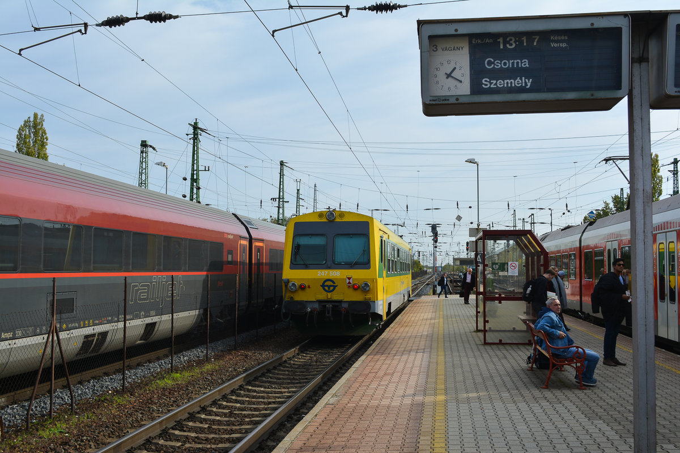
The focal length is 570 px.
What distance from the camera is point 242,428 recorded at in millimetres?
7227

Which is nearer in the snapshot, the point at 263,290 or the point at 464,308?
the point at 263,290

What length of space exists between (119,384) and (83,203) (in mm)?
3075

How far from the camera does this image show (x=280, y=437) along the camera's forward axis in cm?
686

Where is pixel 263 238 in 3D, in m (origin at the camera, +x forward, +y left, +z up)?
(19.17, 2.56, -0.41)

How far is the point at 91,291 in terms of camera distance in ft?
31.3

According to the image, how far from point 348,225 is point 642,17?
33.9ft

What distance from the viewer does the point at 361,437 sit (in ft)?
20.0

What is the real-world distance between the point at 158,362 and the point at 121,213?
3.25 meters

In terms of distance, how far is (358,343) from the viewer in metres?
14.2

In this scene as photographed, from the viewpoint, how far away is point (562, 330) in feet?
29.5

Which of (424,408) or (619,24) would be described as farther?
(424,408)

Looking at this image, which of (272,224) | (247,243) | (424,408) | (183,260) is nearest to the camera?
(424,408)

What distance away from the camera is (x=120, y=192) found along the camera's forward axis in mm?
11117

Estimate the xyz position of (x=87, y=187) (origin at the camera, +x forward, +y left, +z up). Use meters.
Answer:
(9.94, 4.37, 0.68)

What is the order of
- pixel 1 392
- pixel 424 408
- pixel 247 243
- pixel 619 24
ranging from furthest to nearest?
1. pixel 247 243
2. pixel 1 392
3. pixel 424 408
4. pixel 619 24

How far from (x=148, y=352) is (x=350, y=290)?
4.86 metres

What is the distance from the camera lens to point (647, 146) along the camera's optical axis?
4.20 meters

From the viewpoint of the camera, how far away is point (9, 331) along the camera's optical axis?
766cm

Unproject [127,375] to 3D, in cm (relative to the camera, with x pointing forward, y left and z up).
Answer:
(1027, 381, -266)

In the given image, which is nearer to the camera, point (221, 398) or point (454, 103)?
point (454, 103)

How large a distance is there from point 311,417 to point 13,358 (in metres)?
4.14

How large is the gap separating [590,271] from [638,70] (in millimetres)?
15861
